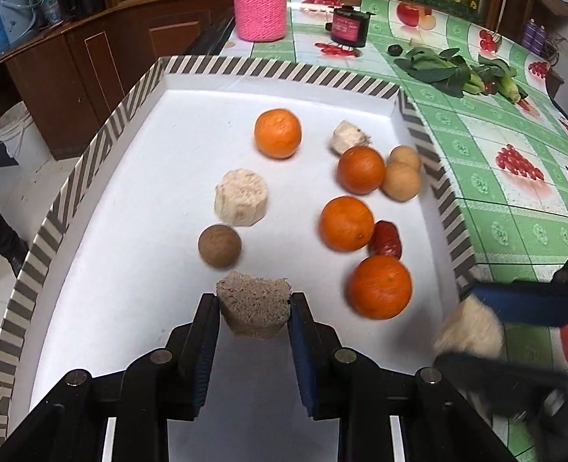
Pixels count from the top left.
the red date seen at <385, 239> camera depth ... 15.3 cm.
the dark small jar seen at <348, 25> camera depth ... 34.1 cm.
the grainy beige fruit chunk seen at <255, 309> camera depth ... 11.1 cm.
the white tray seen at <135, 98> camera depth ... 18.4 cm.
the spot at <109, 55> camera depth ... 94.2 cm.
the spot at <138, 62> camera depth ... 103.8 cm.
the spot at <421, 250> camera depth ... 16.8 cm.
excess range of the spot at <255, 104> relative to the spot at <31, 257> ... 13.6 cm.
